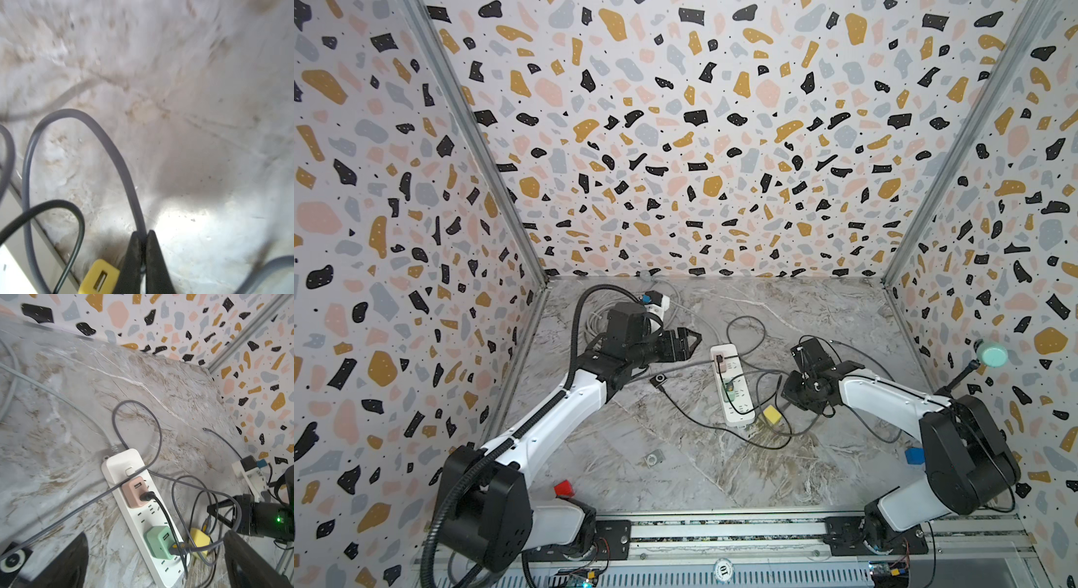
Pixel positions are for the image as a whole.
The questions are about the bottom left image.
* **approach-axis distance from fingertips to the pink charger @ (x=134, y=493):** 13 cm
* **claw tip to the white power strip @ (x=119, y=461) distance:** 22 cm
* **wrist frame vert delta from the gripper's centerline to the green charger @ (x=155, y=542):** 15 cm down
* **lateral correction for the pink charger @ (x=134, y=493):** 3 cm left
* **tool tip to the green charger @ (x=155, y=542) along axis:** 10 cm
